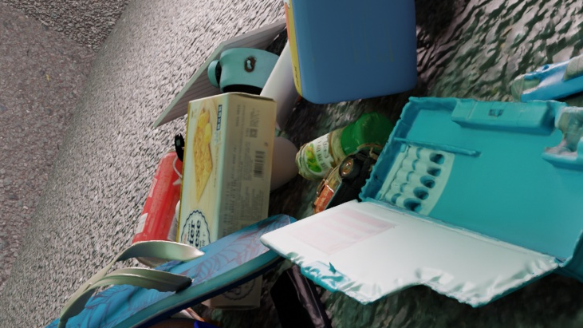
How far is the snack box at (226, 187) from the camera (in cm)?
74.5
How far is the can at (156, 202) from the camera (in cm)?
103.0
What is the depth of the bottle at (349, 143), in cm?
65.5
